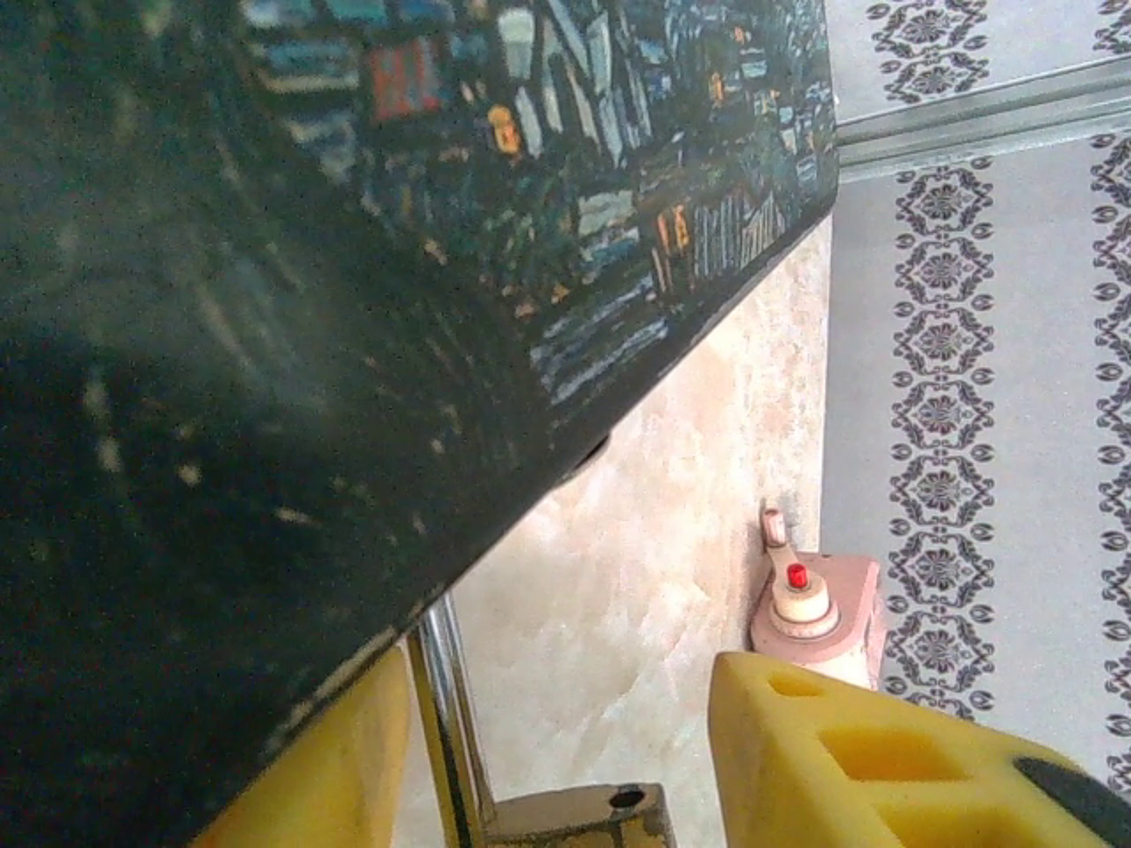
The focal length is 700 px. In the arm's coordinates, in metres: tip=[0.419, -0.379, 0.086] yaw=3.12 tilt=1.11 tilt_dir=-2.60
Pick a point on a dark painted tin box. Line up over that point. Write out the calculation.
Dark painted tin box: at (352, 265)
Where the gripper would land: (452, 662)
Gap right in the image ~ -0.048 m
Gap up in the image ~ 0.043 m
Image right, in the arm's axes = (cos(yaw), sin(yaw)) = (cos(3.12), sin(3.12)) = (-1.000, 0.022)
Image up, in the arm's axes = (-sin(yaw), cos(yaw)) = (-0.022, -1.000)
Move = gap right * image right + gap up * image up = -0.048 * (-1.000, 0.022) + 0.043 * (-0.022, -1.000) = (0.047, -0.044) m
New position = tip + move = (0.419, -0.379) + (0.047, -0.044) = (0.466, -0.423) m
Distance to move = sqrt(0.047**2 + (-0.044)**2) = 0.064 m
Lined up before the move (within 0.02 m)? 0.064 >= 0.02, so no
